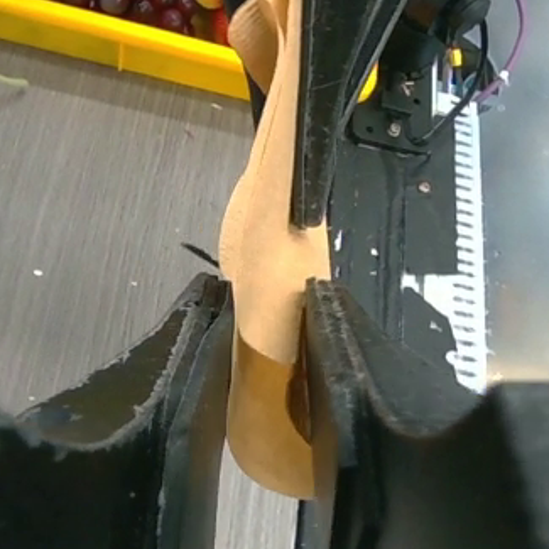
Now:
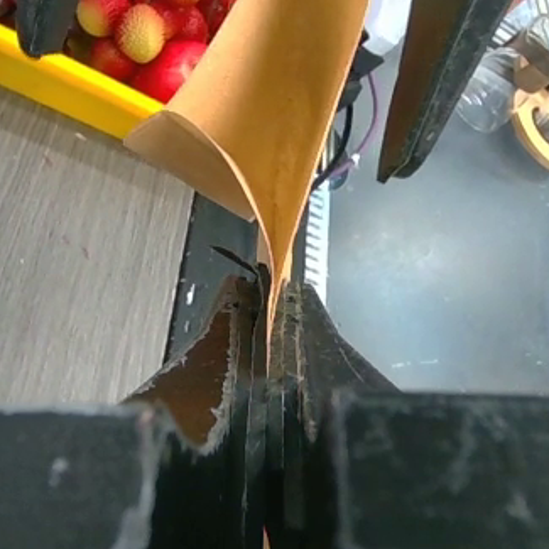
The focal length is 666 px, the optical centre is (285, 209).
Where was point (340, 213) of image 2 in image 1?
[493, 136]
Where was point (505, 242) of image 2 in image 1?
out of view
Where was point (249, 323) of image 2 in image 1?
on the gripper
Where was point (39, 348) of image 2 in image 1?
hidden
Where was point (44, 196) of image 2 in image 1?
[190, 168]
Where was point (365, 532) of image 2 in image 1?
on the gripper
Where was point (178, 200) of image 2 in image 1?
hidden
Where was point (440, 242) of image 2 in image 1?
out of view
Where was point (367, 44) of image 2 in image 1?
out of view
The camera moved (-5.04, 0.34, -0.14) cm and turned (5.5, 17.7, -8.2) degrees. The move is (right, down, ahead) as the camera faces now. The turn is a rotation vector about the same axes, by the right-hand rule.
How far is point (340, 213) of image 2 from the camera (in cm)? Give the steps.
In image 1: (493, 136)
Lens distortion: small
Corrected for the turn = (493, 136) rotated by (-5.5, -17.7, 8.2) degrees = (284, 217)
Parallax in x = 284 - 340 = -56 px
Pixels from centre = 284 - 285 = -1 px
Depth = (focal length * move right - pixels from centre * move ahead) / parallax = (666 * (-5.04) - (-1) * (-0.14)) / (-56) = (-3356.64 - 0.14) / (-56) = -3356.78 / (-56) = 59.9 cm
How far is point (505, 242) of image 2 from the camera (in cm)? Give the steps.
In image 1: out of view, so can't triangulate
Depth by eye ≈ 74.1 cm
